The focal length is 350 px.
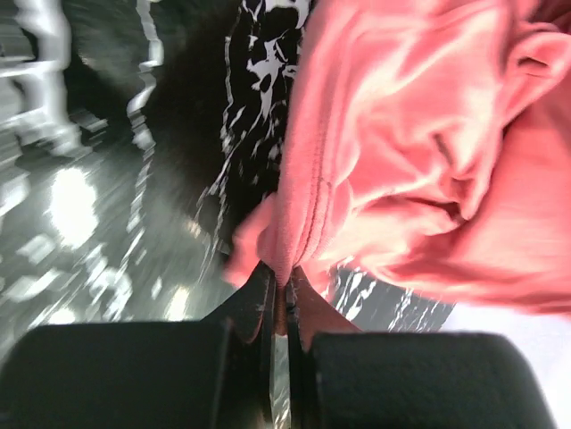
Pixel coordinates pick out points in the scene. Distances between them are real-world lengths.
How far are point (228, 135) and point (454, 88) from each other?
0.478ft

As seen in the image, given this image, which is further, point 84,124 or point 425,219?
point 425,219

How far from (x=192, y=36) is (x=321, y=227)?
0.323 ft

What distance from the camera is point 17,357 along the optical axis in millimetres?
32

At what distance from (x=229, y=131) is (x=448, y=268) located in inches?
8.34

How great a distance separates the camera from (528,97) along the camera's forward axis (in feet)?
0.778

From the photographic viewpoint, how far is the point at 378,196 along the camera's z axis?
230 mm

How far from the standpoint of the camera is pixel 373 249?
27.3cm

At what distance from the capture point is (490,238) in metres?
0.267

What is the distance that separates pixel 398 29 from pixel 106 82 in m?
0.153

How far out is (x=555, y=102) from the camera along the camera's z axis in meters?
0.234

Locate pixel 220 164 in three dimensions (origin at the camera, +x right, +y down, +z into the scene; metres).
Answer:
(-0.036, -0.029, 0.189)

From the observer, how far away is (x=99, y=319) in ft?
0.632

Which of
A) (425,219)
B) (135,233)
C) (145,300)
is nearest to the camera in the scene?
(135,233)

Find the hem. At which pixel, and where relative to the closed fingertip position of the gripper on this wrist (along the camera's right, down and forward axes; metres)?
(294, 242), offset (0.005, -0.009, -0.010)

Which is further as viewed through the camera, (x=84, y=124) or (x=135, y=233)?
(x=135, y=233)

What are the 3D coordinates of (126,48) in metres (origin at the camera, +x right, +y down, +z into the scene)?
(-0.063, -0.066, 0.135)

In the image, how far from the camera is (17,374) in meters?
0.031
